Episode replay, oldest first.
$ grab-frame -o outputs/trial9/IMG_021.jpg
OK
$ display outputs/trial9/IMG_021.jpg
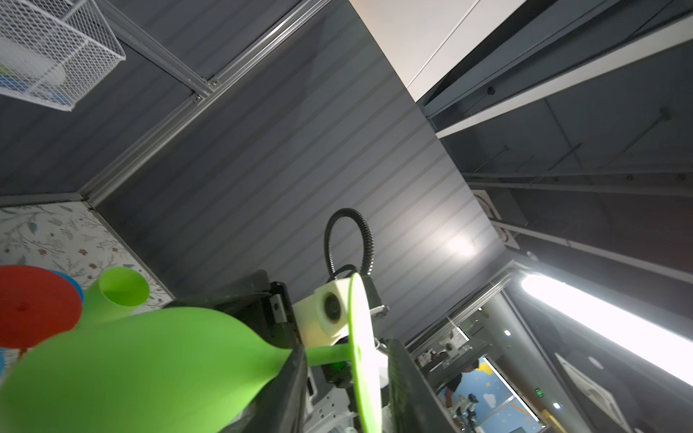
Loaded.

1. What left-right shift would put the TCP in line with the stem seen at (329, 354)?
0.7 cm to the left
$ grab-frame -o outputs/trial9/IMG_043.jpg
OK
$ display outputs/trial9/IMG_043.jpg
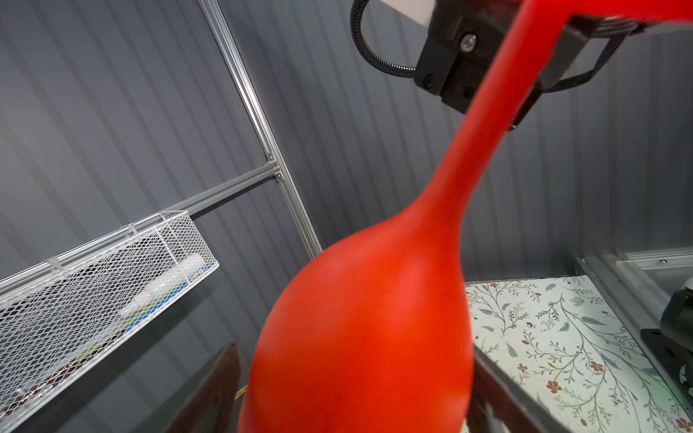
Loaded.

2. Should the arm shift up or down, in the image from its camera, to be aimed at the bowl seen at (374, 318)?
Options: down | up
up
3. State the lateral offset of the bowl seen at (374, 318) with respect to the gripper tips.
0.7 cm to the right
